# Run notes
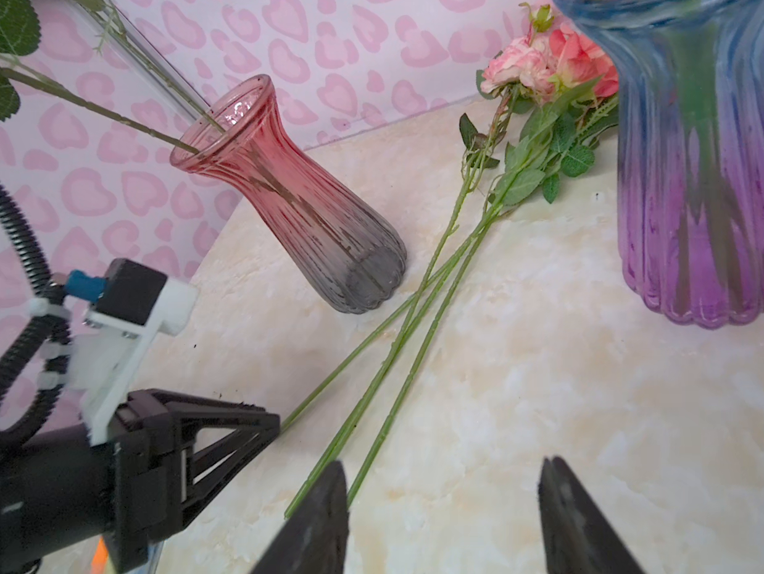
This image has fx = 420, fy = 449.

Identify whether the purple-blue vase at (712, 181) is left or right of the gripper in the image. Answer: Right.
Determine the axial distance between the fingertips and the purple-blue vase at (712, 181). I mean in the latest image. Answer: 132 millimeters.
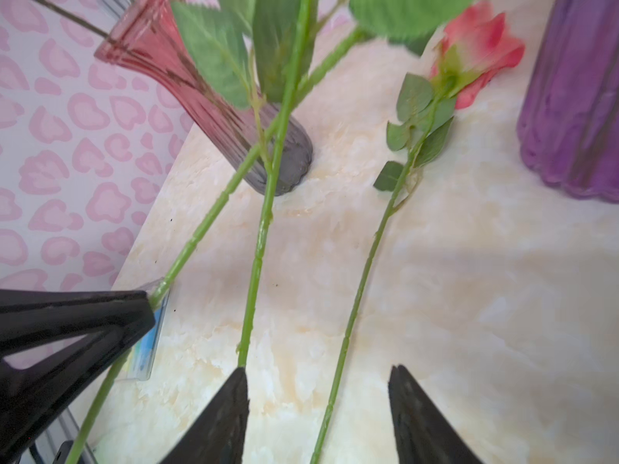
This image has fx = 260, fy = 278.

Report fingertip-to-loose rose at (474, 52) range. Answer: 289 millimeters.
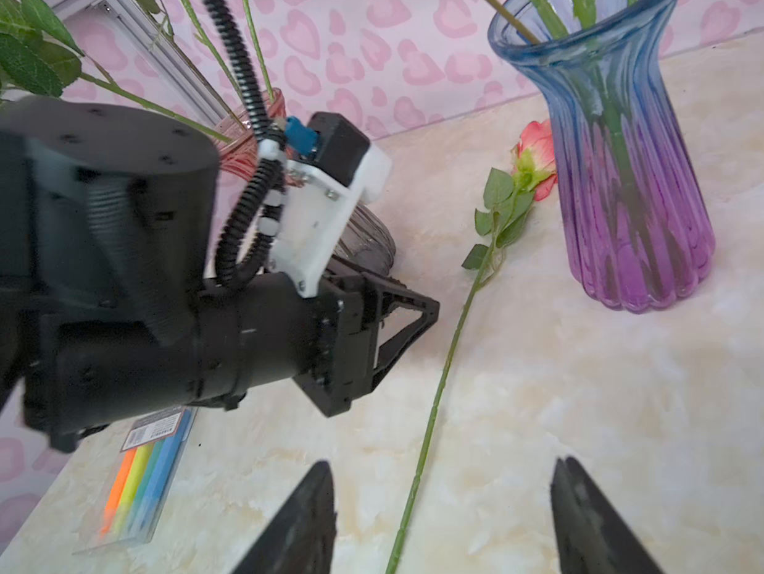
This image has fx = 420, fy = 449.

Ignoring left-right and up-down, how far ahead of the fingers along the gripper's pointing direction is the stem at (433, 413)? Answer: 192 millimeters.
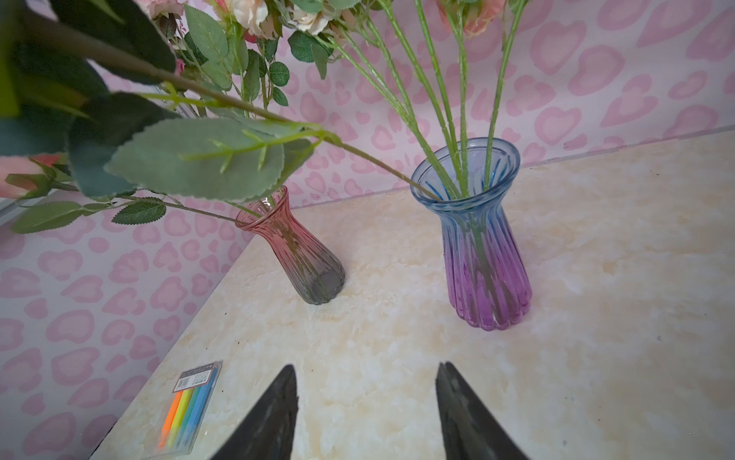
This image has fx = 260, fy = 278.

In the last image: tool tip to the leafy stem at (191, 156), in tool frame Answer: 58 millimeters left / 69 millimeters up / 28 millimeters forward.
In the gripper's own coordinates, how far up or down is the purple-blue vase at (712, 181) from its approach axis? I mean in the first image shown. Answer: 22 millimeters up.
